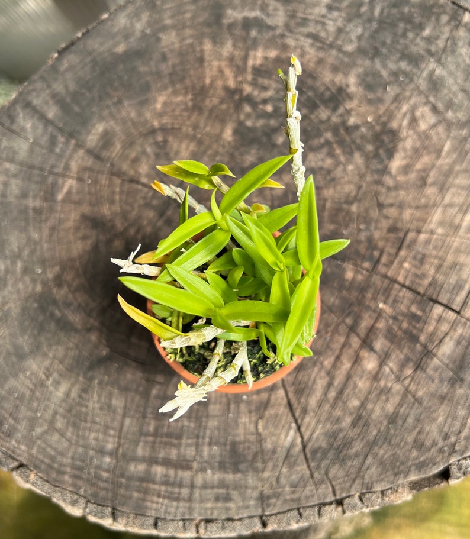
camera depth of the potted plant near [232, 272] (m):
0.278
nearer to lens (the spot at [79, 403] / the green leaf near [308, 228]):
green leaf near [308, 228]
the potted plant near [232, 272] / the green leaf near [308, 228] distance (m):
0.054
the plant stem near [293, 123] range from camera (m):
0.238
